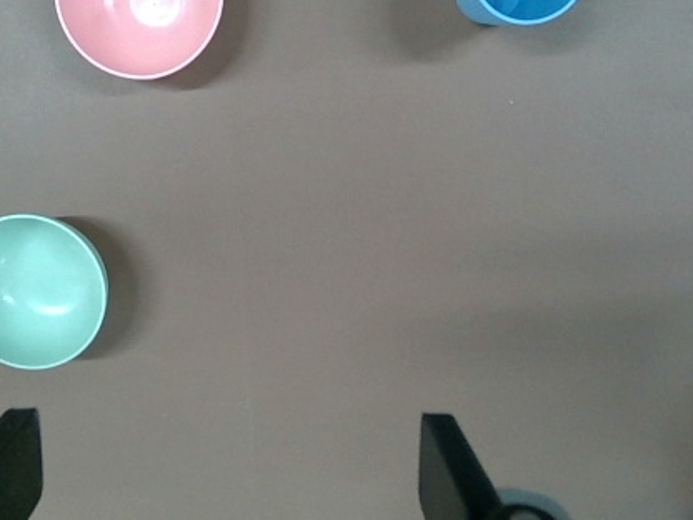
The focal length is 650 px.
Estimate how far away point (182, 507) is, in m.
0.61
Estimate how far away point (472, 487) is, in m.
0.12
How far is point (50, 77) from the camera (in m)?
0.57
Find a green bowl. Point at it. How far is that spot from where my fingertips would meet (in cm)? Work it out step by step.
Where the fingertips would meet: at (236, 427), depth ≈ 16.4 cm
Green bowl: at (29, 282), depth ≈ 59.0 cm
Forward = object depth − fingertip depth = 59.0 − 16.4 = 42.6 cm
Right of the fingertips ≈ -21.9 cm
Down from the fingertips ≈ 2.3 cm
Total distance = √(forward² + right² + down²) = √(42.6² + (-21.9)² + 2.3²) = 48.0 cm
